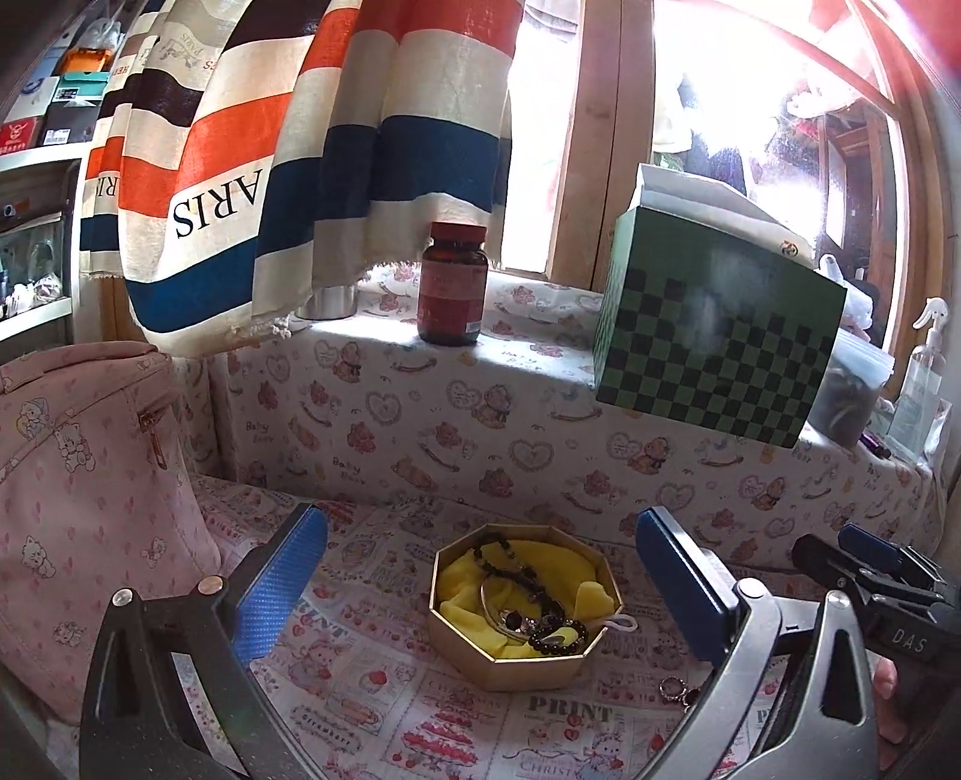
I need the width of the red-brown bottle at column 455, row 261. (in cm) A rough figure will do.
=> 5 cm.
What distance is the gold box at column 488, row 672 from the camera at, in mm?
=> 159 mm.
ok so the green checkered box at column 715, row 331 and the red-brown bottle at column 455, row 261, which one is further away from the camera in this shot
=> The red-brown bottle.
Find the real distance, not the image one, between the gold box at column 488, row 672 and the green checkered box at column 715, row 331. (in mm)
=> 244 mm.
